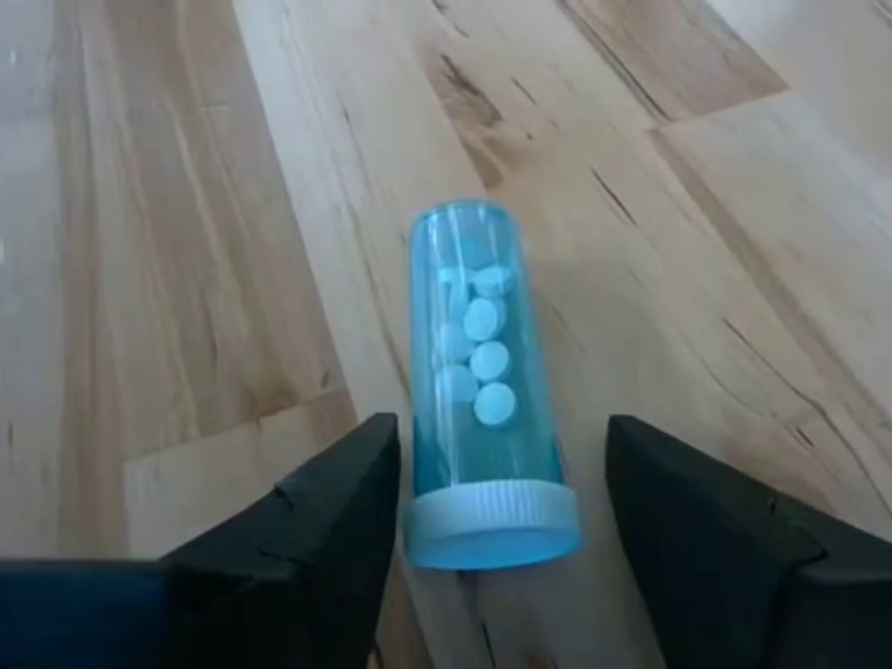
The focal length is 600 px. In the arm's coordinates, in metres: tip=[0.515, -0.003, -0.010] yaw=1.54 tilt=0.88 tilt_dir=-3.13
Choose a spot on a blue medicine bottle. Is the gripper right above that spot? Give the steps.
Blue medicine bottle: at (485, 413)
Where the gripper would land: (514, 444)
Offset right in the image: about -0.005 m
Offset up in the image: about -0.002 m
Image right, in the arm's axes = (cos(yaw), sin(yaw)) = (cos(1.54), sin(1.54)) = (0.031, 1.000)
Image up, in the arm's axes = (-sin(yaw), cos(yaw)) = (-1.000, 0.031)
Move = offset right * image right + offset up * image up = -0.005 * (0.031, 1.000) + (-0.002) * (-1.000, 0.031) = (0.002, -0.005) m
Target = tip + move = (0.515, -0.003) + (0.002, -0.005) = (0.517, -0.008) m
Distance to move = sqrt(0.002^2 + (-0.005)^2) = 0.005 m
Lined up (within 0.02 m)? 0.005 < 0.02, so yes
